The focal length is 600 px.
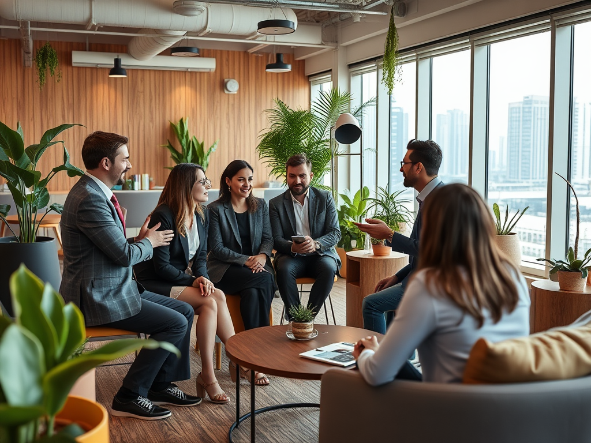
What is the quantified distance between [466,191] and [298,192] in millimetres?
2709

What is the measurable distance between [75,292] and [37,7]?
4.11 metres

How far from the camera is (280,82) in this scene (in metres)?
9.69

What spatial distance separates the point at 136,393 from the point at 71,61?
703 centimetres

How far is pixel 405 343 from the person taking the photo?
1.58 meters

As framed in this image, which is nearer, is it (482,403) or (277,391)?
(482,403)

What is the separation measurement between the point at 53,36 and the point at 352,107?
14.3 feet

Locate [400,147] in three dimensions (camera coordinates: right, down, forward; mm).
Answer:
(1311, -923, 7445)

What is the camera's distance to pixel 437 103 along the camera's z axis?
6637 millimetres

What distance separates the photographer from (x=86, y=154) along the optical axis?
9.91 ft

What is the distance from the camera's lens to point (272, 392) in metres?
3.38

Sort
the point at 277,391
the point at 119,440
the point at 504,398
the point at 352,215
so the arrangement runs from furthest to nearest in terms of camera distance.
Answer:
the point at 352,215, the point at 277,391, the point at 119,440, the point at 504,398

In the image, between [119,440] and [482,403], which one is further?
[119,440]

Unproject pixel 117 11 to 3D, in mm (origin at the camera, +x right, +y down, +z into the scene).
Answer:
(-1809, -2137, 6074)

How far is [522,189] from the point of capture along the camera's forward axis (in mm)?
5441

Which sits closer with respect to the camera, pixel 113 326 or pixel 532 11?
pixel 113 326

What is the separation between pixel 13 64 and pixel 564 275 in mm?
7893

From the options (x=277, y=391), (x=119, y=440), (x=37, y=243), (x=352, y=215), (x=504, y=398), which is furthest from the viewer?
(x=352, y=215)

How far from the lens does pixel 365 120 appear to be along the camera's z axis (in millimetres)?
8211

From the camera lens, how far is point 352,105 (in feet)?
27.1

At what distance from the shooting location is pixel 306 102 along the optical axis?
9.80m

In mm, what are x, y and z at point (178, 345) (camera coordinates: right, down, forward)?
(-614, 650, 3141)

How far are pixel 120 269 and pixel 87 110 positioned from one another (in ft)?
21.9
